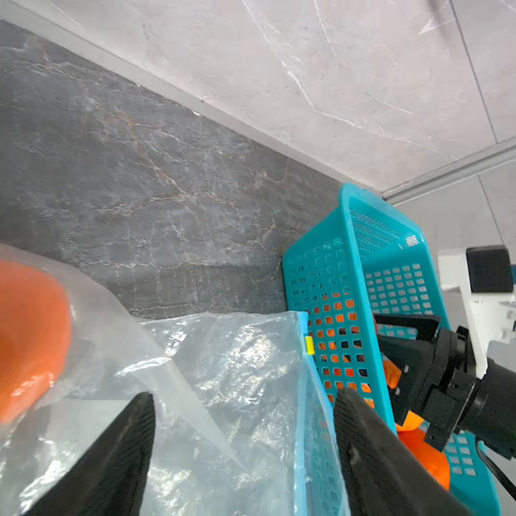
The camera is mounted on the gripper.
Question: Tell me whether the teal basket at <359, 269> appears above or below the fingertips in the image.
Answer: In the image, the teal basket at <359, 269> is above the fingertips.

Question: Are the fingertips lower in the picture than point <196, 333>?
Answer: Yes.

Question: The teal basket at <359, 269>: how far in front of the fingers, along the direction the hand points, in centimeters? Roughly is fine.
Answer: It's 14 cm.

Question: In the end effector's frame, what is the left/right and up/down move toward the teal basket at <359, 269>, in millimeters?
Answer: It's 95 mm right and 37 mm down.

